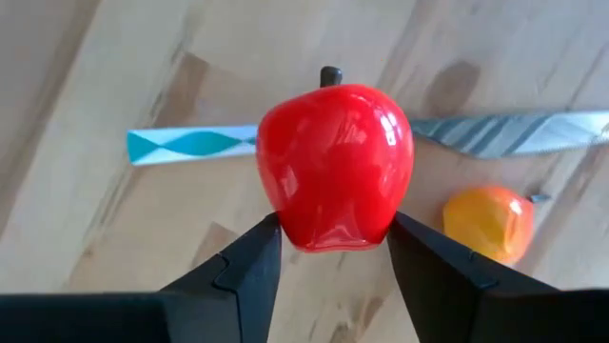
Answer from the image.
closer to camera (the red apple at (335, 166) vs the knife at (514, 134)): the red apple
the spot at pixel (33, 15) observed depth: 13.4 centimetres
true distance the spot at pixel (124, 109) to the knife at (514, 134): 17.4 centimetres
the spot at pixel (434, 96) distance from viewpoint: 13.3 centimetres
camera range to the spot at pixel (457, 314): 6.5 centimetres
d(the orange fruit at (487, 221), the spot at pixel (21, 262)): 20.7 centimetres
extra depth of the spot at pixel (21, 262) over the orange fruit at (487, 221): 3.1 centimetres
